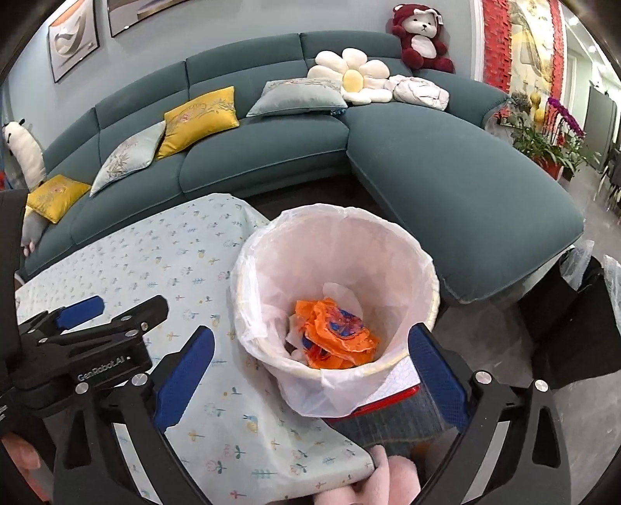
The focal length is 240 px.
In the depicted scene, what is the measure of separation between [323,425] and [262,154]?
2.821ft

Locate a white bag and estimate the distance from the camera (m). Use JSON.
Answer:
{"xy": [411, 249], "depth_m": 0.304}

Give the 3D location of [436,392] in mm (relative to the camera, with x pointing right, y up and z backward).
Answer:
(48, -51, -74)

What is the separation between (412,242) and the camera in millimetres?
303

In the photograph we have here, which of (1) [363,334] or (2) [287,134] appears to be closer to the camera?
(1) [363,334]

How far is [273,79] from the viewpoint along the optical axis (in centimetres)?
106.9

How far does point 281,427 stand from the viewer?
228 millimetres

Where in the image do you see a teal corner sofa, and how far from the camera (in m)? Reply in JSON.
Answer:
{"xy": [446, 175], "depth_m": 0.517}

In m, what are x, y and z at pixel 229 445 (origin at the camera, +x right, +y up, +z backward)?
(-0.084, -0.187, -0.181)

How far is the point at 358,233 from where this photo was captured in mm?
369

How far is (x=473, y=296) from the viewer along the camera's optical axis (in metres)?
0.403

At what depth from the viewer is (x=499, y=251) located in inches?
15.38

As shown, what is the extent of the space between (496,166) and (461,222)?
1.088 feet

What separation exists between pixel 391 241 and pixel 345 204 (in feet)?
2.703

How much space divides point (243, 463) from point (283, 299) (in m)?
0.274

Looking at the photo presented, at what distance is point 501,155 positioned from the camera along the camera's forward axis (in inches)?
22.55

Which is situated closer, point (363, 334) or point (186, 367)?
point (186, 367)

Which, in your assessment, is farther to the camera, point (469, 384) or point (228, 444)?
point (228, 444)

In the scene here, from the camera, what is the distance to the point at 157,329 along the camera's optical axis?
0.922 feet
